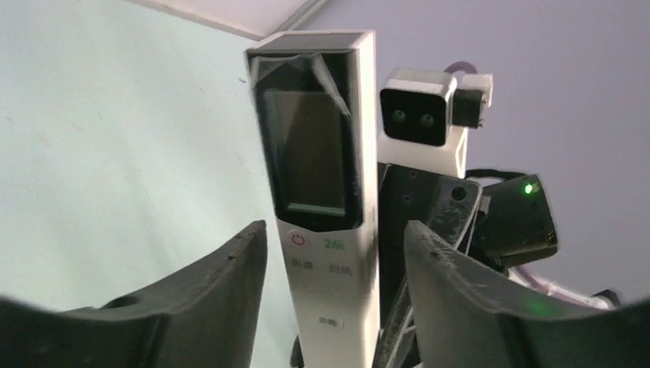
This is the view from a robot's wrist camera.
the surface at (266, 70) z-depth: 0.095 m
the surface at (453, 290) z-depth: 0.083 m
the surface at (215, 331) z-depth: 0.087 m
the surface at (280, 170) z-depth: 0.111 m
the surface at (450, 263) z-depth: 0.099 m
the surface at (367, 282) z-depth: 0.129 m
